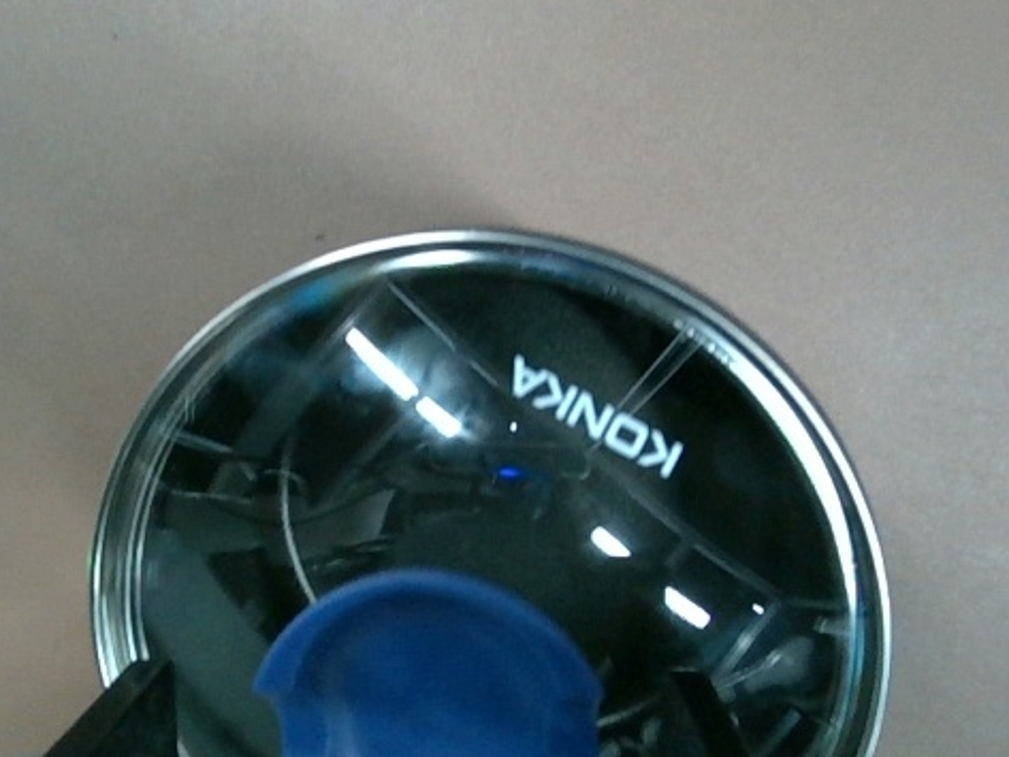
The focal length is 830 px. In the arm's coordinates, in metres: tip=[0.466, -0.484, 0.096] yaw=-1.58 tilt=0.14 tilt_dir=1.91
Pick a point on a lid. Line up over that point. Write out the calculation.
Lid: pixel (636, 482)
Going straight down, the gripper lands at: (419, 716)
Gap right in the picture ≈ 0.044 m
Gap up in the picture ≈ 0.041 m
Picture right, in the arm's axes = (cos(yaw), sin(yaw)) = (cos(-1.58), sin(-1.58)) = (-0.009, -1.000)
Picture up, in the arm's axes = (-sin(yaw), cos(yaw)) = (1.000, -0.009)
Move = gap right · picture right + gap up · picture up = 0.044 · (-0.009, -1.000) + 0.041 · (1.000, -0.009) = (0.041, -0.044) m
Goal = tip + move = (0.466, -0.484) + (0.041, -0.044) = (0.507, -0.528) m
Length of the move = √(0.041² + (-0.044)²) = 0.060 m
Lined up before moving (within 0.02 m)? 0.060 ≥ 0.02, so no
